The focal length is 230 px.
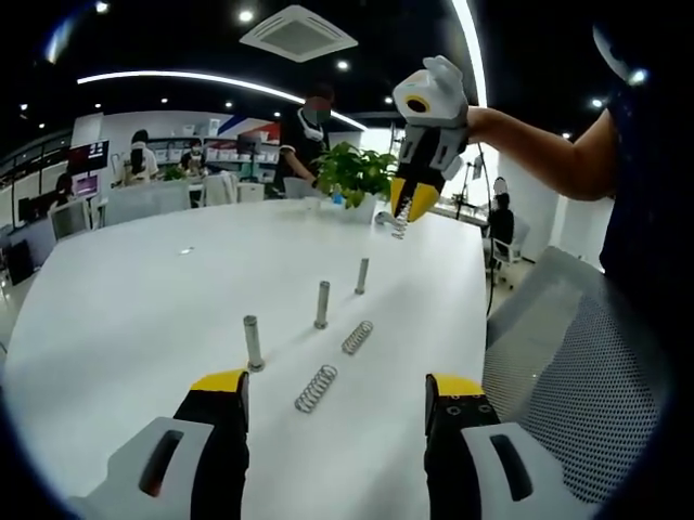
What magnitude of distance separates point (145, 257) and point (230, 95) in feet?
16.321

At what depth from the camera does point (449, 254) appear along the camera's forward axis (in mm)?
687

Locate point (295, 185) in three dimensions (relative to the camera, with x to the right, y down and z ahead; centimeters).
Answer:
(-31.9, -55.2, 142.2)

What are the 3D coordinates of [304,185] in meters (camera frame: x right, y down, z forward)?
(-0.258, -0.545, 1.411)

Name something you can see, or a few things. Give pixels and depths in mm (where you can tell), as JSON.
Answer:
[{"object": "mesh chair", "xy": [585, 359]}, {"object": "potted plant", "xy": [352, 172], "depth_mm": 811}]

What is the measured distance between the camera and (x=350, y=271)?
451 millimetres

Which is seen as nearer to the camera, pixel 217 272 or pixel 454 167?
pixel 454 167

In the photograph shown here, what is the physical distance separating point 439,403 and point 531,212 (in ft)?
16.764

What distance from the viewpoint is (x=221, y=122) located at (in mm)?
3620

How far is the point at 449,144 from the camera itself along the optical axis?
0.214 m

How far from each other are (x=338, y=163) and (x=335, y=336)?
0.737 meters

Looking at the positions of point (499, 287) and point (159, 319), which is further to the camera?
point (499, 287)

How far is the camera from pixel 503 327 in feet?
0.951

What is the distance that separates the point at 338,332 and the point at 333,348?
0.031 meters

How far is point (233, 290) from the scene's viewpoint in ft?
1.057

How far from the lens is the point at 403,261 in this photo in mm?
549

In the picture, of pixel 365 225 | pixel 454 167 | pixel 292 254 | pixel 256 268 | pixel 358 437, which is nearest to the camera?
pixel 358 437

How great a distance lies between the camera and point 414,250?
65.2cm
